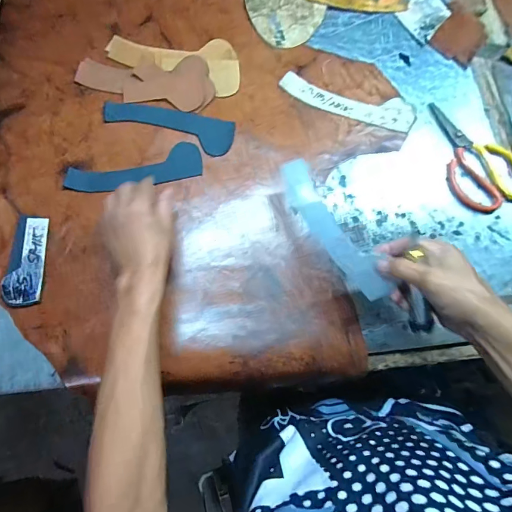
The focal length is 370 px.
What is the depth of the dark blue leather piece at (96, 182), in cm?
55.2
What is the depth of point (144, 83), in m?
0.571
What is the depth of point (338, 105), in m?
0.568
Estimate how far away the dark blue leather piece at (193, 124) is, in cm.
56.4
